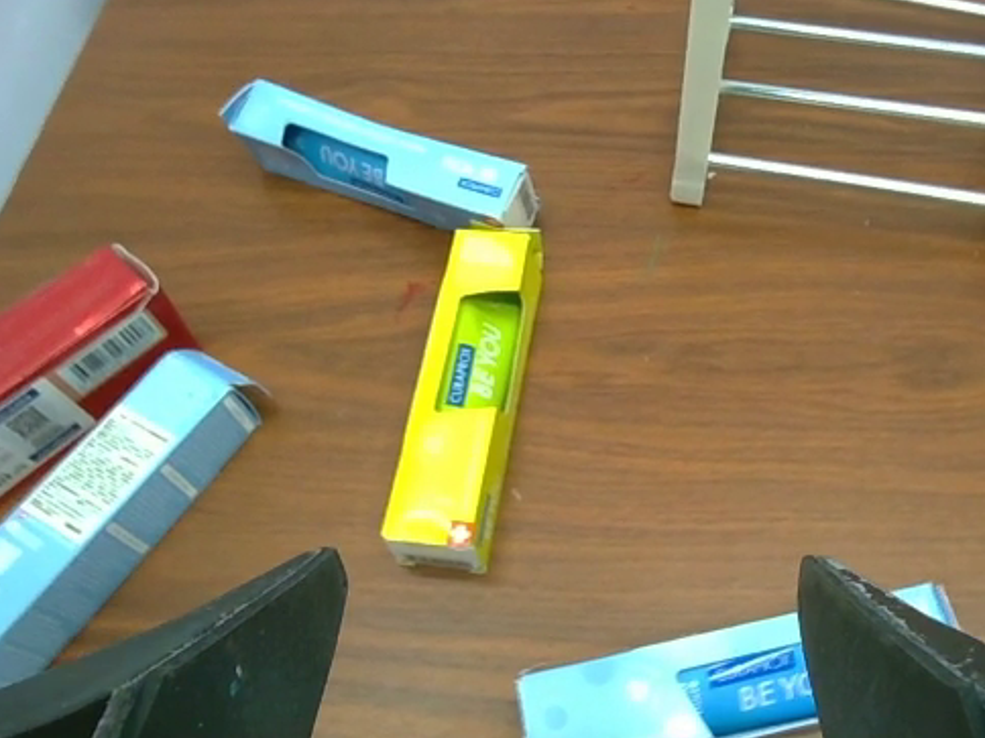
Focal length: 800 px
**How big is the sideways gap from the hand to the yellow box at pixel (x=442, y=507), and which way in millimeters? Roughly is fine.**
left: 57

**The yellow box at pixel (x=442, y=507): how far in front of the fingers, along the direction the hand points in millimeters? Roughly is fine.**
110

**In the direction the gripper is pointing, how far off is the blue box at pixel (x=35, y=582) in millimeters? Roughly is fine.**
82

**how far do I still have to push forward to be even with the red toothpaste box at pixel (x=49, y=364)
Answer in millimeters. Roughly is fine.**
167

**Identify whether the blue box at pixel (x=35, y=582) is left or right of the gripper in the image.**
left

